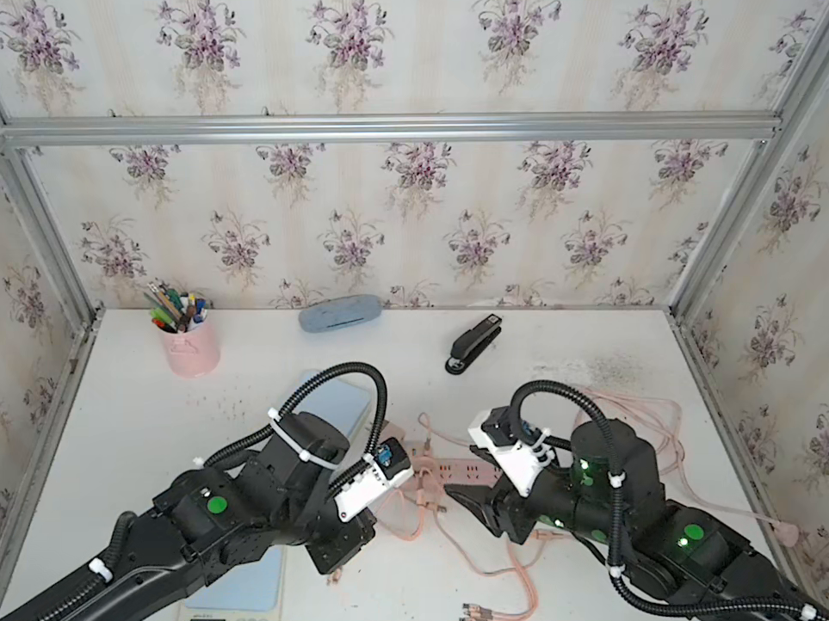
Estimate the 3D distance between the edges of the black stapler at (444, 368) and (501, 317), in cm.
14.9
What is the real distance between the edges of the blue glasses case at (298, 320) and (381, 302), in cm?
16.2
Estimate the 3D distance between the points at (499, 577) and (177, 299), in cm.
68.2
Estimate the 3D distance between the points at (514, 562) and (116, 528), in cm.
59.4
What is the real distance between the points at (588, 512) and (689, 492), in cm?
43.2
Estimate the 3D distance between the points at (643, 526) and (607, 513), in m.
0.034
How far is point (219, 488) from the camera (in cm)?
51.5
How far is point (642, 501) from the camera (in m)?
0.551
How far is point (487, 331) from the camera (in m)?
1.147
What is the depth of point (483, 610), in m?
0.855
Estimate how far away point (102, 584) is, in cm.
44.5
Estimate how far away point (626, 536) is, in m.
0.555
